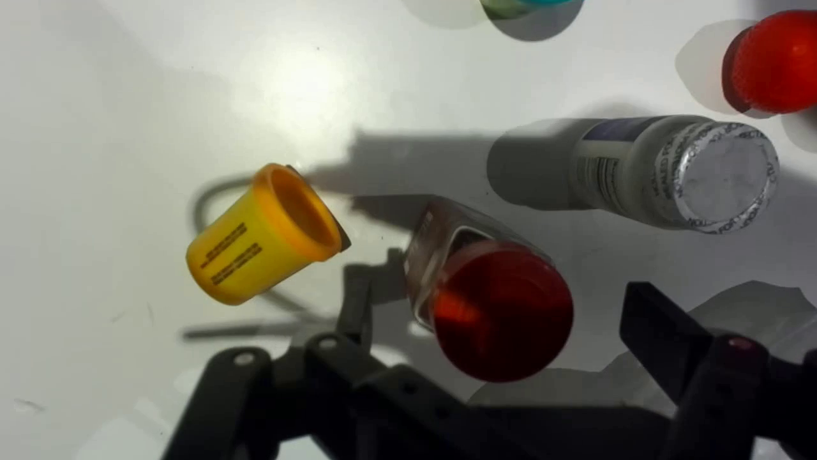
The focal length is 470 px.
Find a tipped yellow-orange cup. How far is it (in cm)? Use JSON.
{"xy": [255, 236], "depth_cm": 19.5}
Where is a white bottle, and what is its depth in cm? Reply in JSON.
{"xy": [616, 170], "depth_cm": 19.5}
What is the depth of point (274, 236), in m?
0.192
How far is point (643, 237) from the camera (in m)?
0.256
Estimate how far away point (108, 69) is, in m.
0.221
